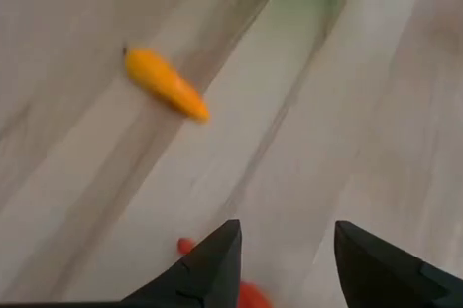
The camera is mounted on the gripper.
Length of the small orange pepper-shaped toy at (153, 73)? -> 0.056 meters
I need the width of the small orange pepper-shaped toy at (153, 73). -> 0.015 meters
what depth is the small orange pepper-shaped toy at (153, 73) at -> 0.168 meters
